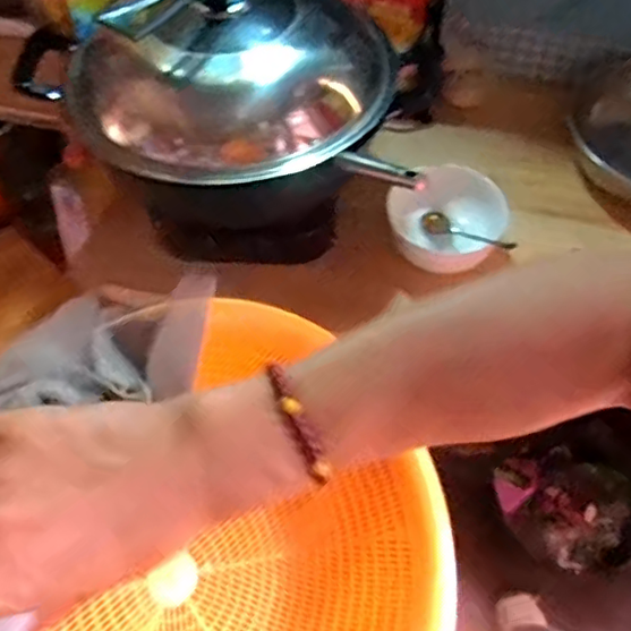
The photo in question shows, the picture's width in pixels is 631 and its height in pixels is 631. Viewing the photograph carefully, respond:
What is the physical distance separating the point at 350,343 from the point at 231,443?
0.064m

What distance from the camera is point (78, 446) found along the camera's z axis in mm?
295

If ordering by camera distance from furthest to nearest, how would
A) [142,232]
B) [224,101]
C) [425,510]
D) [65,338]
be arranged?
[142,232], [224,101], [425,510], [65,338]

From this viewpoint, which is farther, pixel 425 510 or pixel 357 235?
pixel 357 235

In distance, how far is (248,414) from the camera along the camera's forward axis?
0.290m

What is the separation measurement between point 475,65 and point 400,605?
0.919 metres

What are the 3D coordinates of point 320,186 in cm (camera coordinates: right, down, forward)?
(0.8, -17.6, 91.9)

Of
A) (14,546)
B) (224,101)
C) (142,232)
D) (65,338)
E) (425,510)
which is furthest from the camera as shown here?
(142,232)

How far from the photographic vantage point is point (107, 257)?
0.946 metres

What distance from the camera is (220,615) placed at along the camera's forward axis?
46.3 cm

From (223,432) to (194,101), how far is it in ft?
1.790

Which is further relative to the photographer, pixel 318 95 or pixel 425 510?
pixel 318 95

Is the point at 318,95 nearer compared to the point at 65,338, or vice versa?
the point at 65,338

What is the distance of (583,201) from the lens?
0.962m

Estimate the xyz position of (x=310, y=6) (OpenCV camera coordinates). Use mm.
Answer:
(-5, -372, 799)

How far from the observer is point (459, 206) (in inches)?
36.58

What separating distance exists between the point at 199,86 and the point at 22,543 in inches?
22.72

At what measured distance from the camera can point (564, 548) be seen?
1.260m

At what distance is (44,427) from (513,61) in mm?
1045

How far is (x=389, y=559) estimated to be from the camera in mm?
467

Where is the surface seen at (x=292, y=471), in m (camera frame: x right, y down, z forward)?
(-0.008, 0.064, 0.291)

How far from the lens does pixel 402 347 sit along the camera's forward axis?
0.294 m

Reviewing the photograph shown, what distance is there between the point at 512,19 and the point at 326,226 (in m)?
0.606
